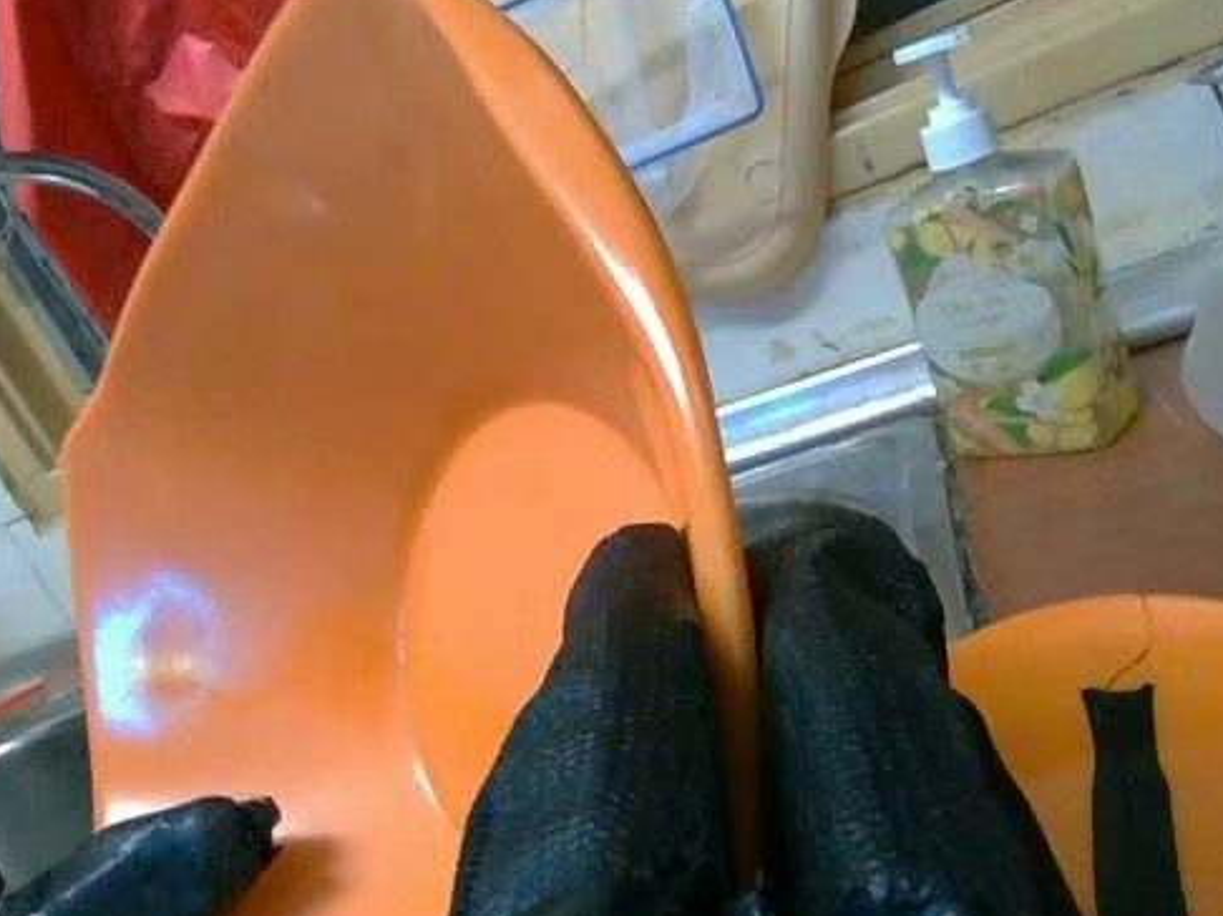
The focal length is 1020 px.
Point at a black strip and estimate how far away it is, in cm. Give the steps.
Position in the image: (1138, 834)
Edge pixels: (1093, 857), (1175, 843)
Apparent span = √((1175 − 1093)² + (857 − 843)²) = 83 px
Physical span ≈ 1.8 cm
Depth = focal length × physical span / apparent span = 1020 × 1.8 / 83 = 22.1 cm
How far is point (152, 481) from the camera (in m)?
0.232
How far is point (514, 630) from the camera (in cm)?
19.3
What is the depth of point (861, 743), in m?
0.063
